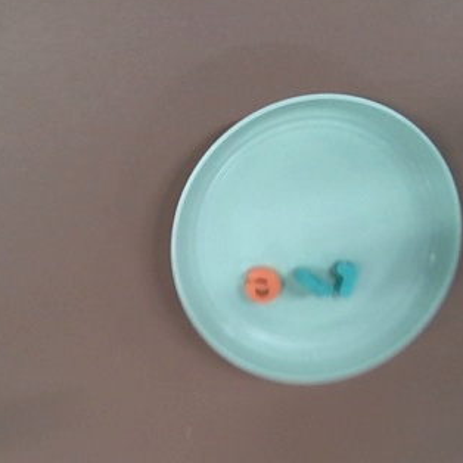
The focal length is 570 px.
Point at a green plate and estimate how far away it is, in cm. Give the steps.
Location: (326, 177)
Opposite edges: (171, 238), (460, 238)
Apparent size = 460 − 171 = 289 px
Real size ≈ 19.7 cm
Depth = focal length × real size ÷ apparent size = 570 × 19.7 ÷ 289 = 38.9 cm
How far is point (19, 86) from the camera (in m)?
0.35
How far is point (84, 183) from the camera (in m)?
0.37
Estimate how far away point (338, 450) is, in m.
0.48
